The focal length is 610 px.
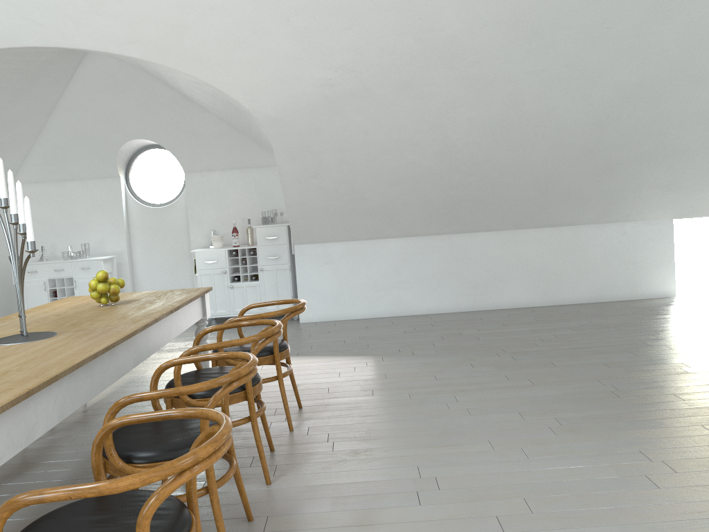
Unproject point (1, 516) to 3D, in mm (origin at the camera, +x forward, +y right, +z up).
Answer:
(1352, -777, -592)

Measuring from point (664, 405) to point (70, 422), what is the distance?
3.72m

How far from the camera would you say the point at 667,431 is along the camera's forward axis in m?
3.21

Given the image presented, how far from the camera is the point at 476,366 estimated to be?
4.72 meters

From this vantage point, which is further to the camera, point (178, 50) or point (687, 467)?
point (178, 50)

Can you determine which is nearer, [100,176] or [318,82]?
[318,82]

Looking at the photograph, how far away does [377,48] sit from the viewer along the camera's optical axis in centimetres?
479

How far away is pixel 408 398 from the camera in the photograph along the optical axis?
160 inches

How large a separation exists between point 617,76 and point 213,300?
192 inches

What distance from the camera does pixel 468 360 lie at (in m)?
4.92

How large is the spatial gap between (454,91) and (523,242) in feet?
8.22

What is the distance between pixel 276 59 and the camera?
15.8ft

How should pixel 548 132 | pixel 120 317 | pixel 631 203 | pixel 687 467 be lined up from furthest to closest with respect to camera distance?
pixel 631 203
pixel 548 132
pixel 120 317
pixel 687 467

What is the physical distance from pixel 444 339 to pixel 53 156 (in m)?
5.13

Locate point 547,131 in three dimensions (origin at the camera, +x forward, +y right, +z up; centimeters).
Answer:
(571, 180, 108)

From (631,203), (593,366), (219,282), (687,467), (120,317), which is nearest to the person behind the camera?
(687,467)

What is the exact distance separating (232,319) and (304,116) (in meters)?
2.43

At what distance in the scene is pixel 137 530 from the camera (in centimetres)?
141

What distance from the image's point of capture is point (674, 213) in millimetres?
6984

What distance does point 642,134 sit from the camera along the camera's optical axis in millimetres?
5820

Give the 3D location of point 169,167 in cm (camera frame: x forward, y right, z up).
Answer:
(4220, -1269, 552)

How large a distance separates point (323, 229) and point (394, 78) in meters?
2.24
